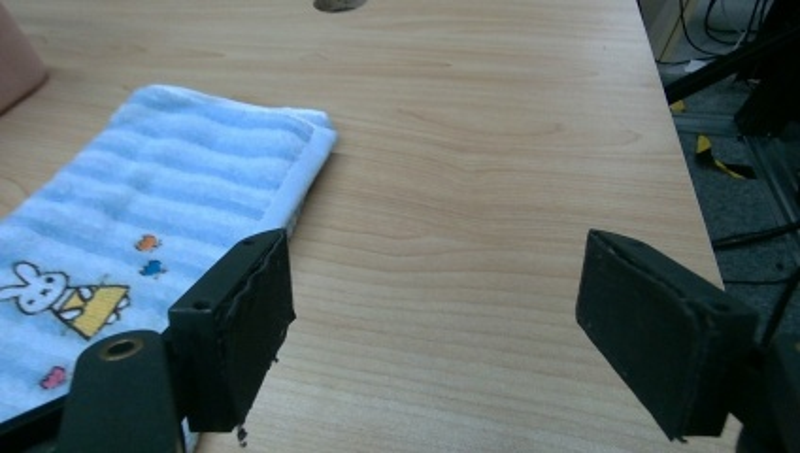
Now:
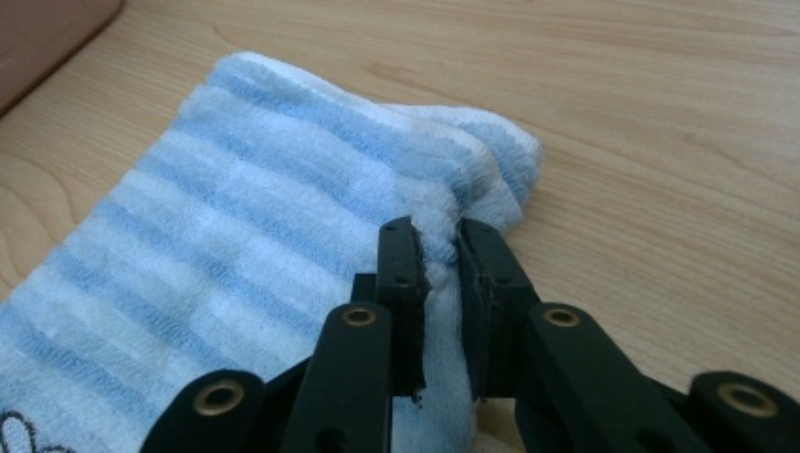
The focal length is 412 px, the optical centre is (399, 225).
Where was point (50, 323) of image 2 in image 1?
[44, 217]
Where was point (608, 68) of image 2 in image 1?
[361, 85]
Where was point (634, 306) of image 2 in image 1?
[365, 177]
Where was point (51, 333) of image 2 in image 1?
[47, 220]
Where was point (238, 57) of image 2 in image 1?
[148, 87]
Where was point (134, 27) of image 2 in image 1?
[58, 90]
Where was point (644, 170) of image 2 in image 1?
[374, 125]
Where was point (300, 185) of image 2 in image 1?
[188, 143]
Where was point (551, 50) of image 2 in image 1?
[333, 79]
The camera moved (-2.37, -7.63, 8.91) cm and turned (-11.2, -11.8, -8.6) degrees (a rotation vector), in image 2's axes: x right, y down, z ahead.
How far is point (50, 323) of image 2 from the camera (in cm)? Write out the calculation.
In image 1: (44, 217)
Lens distortion: small
Without the rotation = (44, 217) rotated by (11.2, 11.8, 8.6) degrees = (173, 100)
Shift in y = 100 - 323 = -223 px
Pixels from centre = 100 - 225 = -125 px
Depth = (focal length * move down - pixels from centre * move ahead) / shift = (412 * (-7.63) - (-125) * 8.91) / (-223) = (-3143.56 - (-1113.75)) / (-223) = -2029.81 / (-223) = 9.1 cm
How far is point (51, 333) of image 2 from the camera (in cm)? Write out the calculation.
In image 1: (47, 220)
Lens distortion: small
Without the rotation = (47, 220) rotated by (11.2, 11.8, 8.6) degrees = (175, 103)
Shift in y = 103 - 333 = -230 px
Pixels from centre = 103 - 225 = -122 px
Depth = (focal length * move down - pixels from centre * move ahead) / shift = (412 * (-7.63) - (-122) * 8.91) / (-230) = (-3143.56 - (-1087.02)) / (-230) = -2056.54 / (-230) = 8.9 cm
